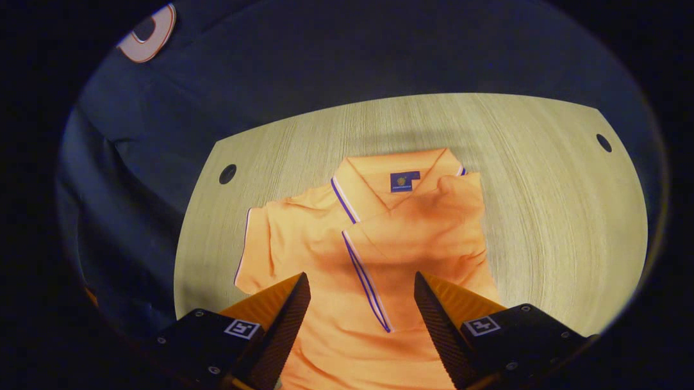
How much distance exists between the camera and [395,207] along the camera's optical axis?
250mm

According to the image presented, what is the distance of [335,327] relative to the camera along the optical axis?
7.84 inches

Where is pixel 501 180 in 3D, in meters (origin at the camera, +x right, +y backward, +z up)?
(0.214, -0.228, 0.022)

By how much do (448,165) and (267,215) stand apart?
0.28 metres

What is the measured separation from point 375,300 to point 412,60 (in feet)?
1.33

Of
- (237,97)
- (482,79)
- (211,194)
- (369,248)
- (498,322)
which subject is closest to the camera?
(498,322)

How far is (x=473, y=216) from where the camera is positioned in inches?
8.56

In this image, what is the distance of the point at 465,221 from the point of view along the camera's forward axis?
218 millimetres

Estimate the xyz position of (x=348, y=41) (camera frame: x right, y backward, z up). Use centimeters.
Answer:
(-0.2, -23.8, 27.3)

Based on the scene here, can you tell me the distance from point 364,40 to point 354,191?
27.1cm

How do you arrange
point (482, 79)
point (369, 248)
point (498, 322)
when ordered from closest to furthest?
1. point (498, 322)
2. point (369, 248)
3. point (482, 79)

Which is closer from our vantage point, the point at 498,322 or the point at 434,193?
the point at 498,322

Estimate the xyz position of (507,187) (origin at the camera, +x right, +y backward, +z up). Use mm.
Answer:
(220, -220, 12)

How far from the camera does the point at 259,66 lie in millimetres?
281

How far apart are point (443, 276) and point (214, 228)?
39.6cm

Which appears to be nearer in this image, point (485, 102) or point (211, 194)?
point (485, 102)

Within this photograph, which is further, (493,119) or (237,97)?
(237,97)

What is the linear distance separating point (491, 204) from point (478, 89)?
280mm

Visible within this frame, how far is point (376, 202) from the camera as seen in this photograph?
25.9cm

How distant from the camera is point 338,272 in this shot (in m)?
0.23

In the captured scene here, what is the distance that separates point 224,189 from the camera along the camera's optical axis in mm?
387

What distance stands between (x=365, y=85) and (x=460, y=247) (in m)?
0.35

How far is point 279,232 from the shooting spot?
0.927ft
